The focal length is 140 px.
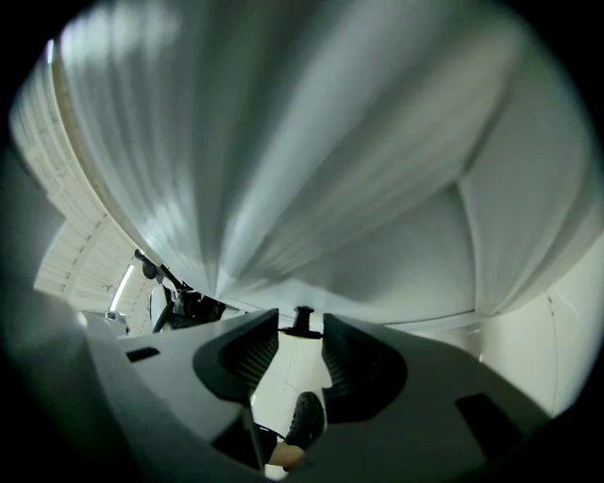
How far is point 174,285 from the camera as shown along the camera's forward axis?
0.688 m
